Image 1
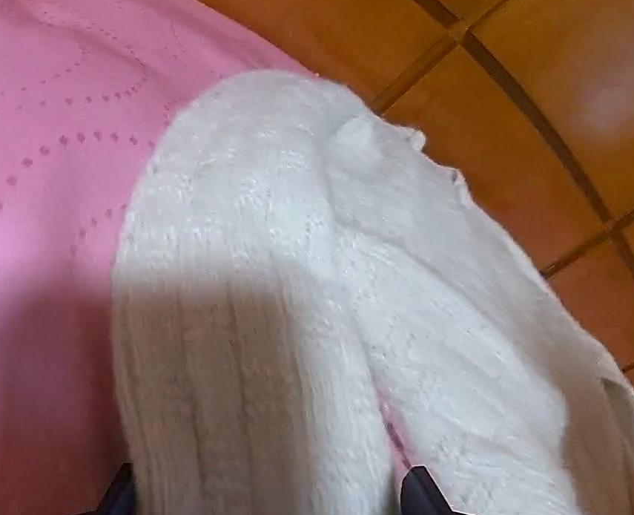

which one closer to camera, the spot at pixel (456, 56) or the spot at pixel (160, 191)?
spot at pixel (160, 191)
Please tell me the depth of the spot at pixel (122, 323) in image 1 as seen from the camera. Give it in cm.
12.5
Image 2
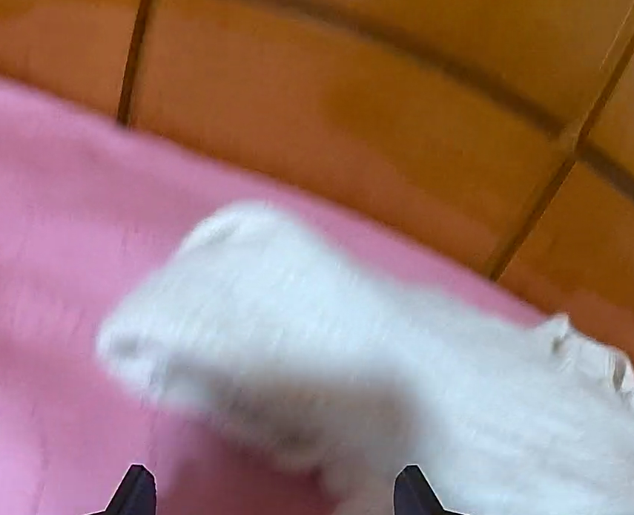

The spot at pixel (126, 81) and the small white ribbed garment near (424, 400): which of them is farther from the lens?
spot at pixel (126, 81)
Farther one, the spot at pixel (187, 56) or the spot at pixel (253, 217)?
spot at pixel (187, 56)
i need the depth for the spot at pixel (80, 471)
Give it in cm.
13.7
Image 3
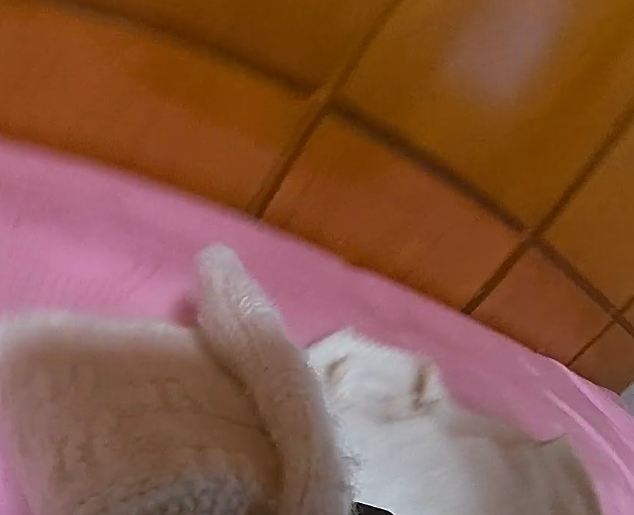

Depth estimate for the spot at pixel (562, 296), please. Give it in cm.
75.1
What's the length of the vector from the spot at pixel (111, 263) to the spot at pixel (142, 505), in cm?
26.4
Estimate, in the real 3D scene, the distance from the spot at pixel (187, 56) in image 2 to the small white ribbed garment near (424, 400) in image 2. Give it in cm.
37.3
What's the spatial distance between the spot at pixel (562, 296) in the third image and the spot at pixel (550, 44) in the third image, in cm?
45.9
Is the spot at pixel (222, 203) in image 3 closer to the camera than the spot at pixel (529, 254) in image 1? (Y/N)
Y
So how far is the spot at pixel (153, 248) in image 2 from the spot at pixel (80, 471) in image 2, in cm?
15.0
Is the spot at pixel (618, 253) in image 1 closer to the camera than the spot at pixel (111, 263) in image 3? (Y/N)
N
